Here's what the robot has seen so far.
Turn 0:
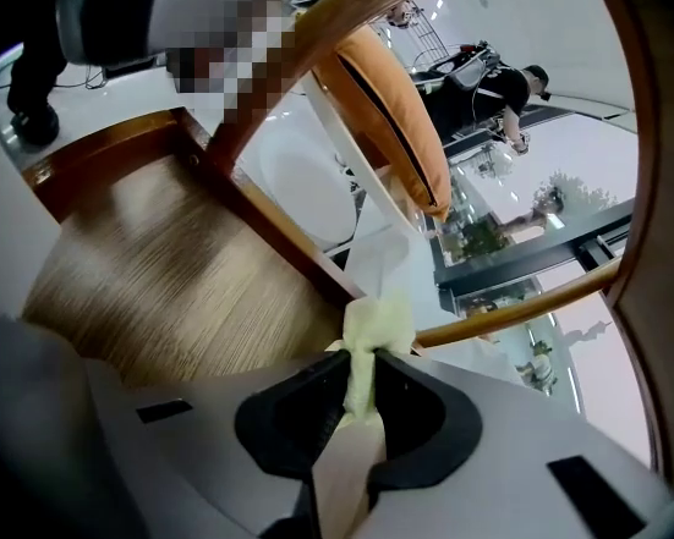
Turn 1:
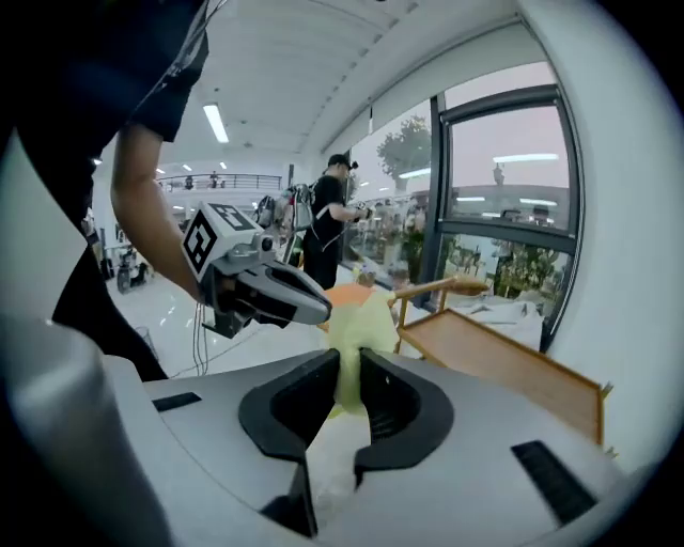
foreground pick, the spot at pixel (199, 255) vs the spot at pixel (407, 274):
The spot at pixel (199, 255).
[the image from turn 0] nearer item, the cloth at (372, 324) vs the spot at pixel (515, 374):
The cloth at (372, 324).
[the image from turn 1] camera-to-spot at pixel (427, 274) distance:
114.3 cm.
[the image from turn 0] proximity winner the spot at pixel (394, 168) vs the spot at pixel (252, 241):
The spot at pixel (252, 241).
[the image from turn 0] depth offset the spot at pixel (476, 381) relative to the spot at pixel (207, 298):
-2.9 cm.
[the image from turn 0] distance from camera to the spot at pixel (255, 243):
9.7 cm.
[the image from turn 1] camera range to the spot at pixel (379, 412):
6.1 cm.
